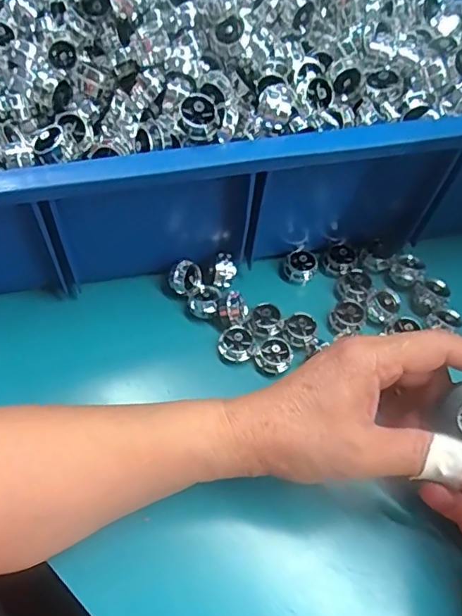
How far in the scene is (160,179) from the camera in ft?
0.990

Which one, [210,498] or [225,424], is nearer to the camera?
[225,424]

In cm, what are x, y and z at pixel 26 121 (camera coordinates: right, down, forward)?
(-13.3, -11.5, 34.9)

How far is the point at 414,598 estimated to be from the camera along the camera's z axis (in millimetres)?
274

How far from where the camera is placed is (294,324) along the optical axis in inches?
14.48

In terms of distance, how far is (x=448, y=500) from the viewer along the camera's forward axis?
273mm

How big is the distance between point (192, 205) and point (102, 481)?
200mm

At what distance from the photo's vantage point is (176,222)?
0.373 meters

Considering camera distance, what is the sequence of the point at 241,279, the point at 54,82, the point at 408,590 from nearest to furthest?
1. the point at 408,590
2. the point at 54,82
3. the point at 241,279

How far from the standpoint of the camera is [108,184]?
29.4 cm

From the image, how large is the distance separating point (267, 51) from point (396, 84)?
0.084 metres

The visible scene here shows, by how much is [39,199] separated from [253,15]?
8.13 inches

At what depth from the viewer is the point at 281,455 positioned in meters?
0.249

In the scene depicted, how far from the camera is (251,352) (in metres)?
0.350

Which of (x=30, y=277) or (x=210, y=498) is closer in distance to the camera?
(x=210, y=498)

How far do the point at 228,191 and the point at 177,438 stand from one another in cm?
17.0

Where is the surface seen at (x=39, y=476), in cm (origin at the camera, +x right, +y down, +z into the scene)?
(-9.5, 8.4, 24.0)

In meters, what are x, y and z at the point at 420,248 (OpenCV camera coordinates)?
(0.141, -0.040, 0.421)

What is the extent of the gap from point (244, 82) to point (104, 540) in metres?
0.304

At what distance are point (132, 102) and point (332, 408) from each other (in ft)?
0.770

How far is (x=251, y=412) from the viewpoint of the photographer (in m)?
0.261

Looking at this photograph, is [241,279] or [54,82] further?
[241,279]

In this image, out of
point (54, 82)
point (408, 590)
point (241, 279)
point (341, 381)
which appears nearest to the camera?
point (341, 381)
